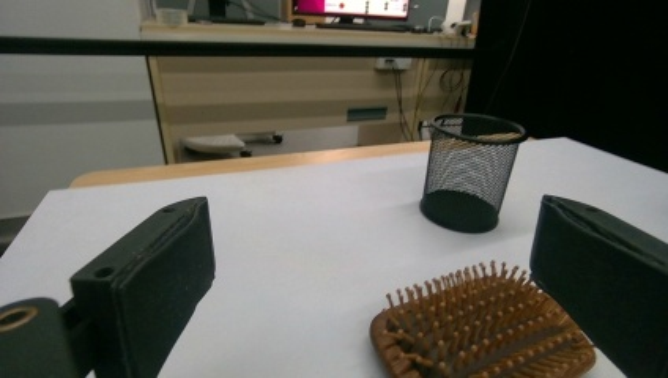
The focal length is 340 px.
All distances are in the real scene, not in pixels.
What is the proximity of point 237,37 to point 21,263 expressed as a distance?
1166 mm

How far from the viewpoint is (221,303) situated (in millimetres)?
243

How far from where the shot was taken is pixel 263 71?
54.42 inches

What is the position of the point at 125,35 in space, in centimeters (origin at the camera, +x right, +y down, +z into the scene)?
(-69.4, -51.0, 112.3)

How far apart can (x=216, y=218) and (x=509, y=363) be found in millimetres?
273

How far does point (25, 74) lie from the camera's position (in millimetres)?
1089

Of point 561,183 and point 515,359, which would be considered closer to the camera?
point 515,359

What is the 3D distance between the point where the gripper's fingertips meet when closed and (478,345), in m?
0.143

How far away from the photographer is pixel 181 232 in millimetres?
76

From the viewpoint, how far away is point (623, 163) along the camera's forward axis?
53.6 cm

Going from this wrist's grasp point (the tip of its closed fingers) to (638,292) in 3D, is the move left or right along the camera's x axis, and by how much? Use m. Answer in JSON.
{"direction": "right", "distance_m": 0.048}

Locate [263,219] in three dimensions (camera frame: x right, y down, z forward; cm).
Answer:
(-7.1, 3.1, 34.4)

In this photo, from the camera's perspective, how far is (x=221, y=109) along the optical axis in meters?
1.399

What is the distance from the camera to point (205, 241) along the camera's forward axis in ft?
0.287

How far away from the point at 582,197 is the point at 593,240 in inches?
16.86

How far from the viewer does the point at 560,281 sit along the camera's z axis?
84 mm

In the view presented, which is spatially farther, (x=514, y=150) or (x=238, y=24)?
(x=238, y=24)

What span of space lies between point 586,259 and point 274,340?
0.188 m

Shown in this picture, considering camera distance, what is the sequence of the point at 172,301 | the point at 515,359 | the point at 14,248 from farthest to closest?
the point at 14,248 → the point at 515,359 → the point at 172,301

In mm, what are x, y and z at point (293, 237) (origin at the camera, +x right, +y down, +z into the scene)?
(-38, 45, 321)

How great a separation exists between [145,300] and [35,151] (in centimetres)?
150.8

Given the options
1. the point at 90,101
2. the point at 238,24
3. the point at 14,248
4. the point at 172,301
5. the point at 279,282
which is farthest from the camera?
the point at 238,24

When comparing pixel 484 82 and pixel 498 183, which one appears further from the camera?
pixel 484 82

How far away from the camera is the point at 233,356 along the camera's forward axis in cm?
20.6

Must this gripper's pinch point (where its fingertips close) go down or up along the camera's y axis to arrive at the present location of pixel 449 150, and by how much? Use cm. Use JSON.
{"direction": "up", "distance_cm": 4.4}

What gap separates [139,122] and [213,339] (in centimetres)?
128.9

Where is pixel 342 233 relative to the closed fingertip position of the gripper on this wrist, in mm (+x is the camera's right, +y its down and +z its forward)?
(-2, 35, 214)
